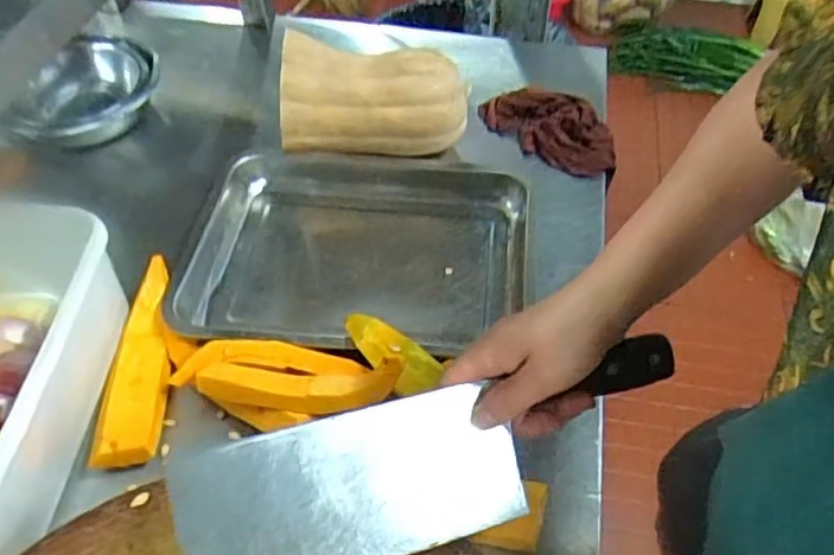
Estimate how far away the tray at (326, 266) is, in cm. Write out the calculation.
Edge pixels: (188, 247), (526, 268)
Actual size ≈ 35.5 cm
Size in the image = sqrt((526 - 188)^2 + (268 - 247)^2) = 339 px
Focal length ≈ 670 px
Depth = focal length * actual size / size in the image = 670 * 35.5 / 339 = 70.2 cm
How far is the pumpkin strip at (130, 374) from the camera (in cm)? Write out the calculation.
Edge pixels: (161, 256), (110, 469)
Actual size ≈ 19.6 cm
Size in the image = sqrt((161 - 110)^2 + (469 - 256)^2) = 219 px
Depth = focal length * actual size / size in the image = 670 * 19.6 / 219 = 60.0 cm
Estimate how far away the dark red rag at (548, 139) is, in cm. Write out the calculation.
Edge pixels: (480, 105), (615, 167)
Actual size ≈ 18.9 cm
Size in the image = sqrt((615 - 480)^2 + (167 - 105)^2) = 149 px
Depth = focal length * actual size / size in the image = 670 * 18.9 / 149 = 85.0 cm
